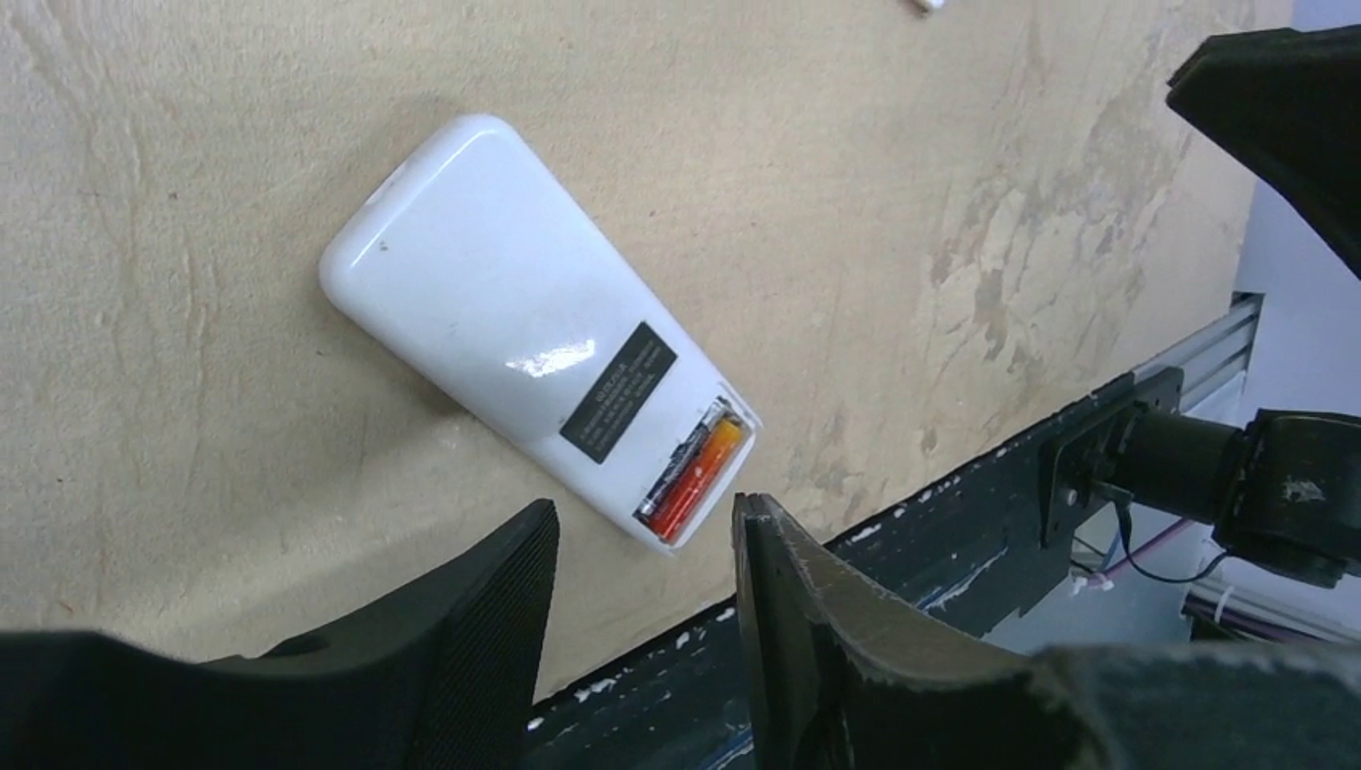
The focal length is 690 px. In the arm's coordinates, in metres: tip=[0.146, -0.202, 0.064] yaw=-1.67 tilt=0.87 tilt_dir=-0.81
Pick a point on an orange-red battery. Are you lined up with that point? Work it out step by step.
Orange-red battery: at (692, 485)
Going straight down, the gripper lands at: (567, 458)
Error right in the image ≈ 0.046 m
Error up in the image ≈ -0.020 m
Image right, in the arm's axes = (cos(yaw), sin(yaw)) = (cos(-1.67), sin(-1.67)) = (-0.099, -0.995)
Image up, in the arm's axes = (-sin(yaw), cos(yaw)) = (0.995, -0.099)
Move = error right · image right + error up · image up = 0.046 · (-0.099, -0.995) + (-0.020) · (0.995, -0.099) = (-0.024, -0.044) m
Target = tip + move = (0.146, -0.202) + (-0.024, -0.044) = (0.122, -0.246) m
Distance to move = √((-0.024)² + (-0.044)²) = 0.050 m
Lined up (within 0.02 m)? 0.050 ≥ 0.02, so no
